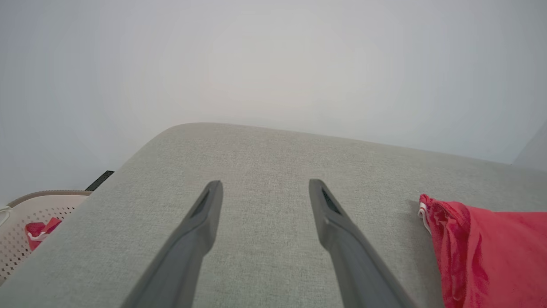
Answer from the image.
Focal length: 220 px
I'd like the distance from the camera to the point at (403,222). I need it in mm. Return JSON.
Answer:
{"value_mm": 264}
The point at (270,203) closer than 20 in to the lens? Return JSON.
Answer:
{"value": true}
